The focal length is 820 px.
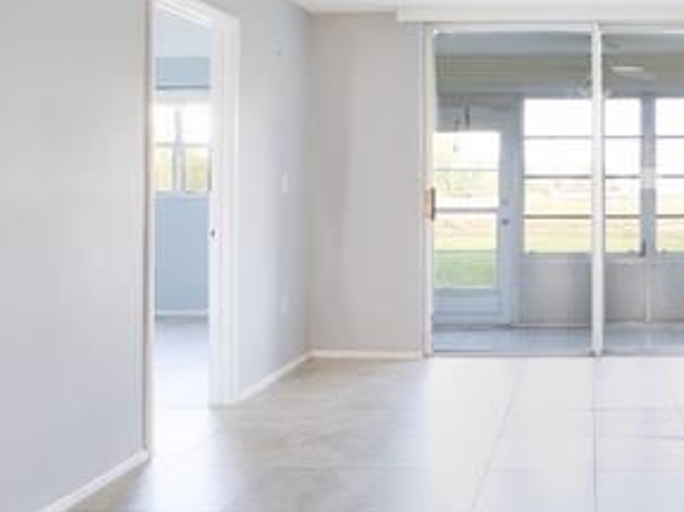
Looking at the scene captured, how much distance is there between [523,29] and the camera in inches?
216

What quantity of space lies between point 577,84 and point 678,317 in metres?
1.90

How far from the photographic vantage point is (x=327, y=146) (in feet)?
19.7

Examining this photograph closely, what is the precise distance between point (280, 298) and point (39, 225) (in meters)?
2.40

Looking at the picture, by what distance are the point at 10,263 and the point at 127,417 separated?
103cm

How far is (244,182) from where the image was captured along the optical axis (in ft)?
16.6

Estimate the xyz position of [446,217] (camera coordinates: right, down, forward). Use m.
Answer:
(0.78, -0.28, 6.07)

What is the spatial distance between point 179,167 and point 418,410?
16.2 feet

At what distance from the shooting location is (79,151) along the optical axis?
3.58 meters

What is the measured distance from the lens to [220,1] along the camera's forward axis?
4.62m

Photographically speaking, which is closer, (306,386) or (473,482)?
(473,482)

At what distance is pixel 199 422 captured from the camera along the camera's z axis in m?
4.71

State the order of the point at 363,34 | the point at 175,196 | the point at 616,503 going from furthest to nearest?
the point at 175,196
the point at 363,34
the point at 616,503

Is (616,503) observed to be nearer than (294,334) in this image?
Yes

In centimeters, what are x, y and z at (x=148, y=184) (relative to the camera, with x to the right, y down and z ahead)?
(-79, -34, 402)

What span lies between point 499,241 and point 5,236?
12.2 feet

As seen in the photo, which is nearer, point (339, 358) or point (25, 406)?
point (25, 406)

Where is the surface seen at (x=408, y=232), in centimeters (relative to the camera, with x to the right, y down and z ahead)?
(49, -17, 587)

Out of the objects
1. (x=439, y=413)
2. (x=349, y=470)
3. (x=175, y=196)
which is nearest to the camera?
(x=349, y=470)

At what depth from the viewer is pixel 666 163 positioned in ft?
17.9

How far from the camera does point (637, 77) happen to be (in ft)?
17.9

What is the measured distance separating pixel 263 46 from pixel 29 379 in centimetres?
256

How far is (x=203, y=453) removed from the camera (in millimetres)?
4162
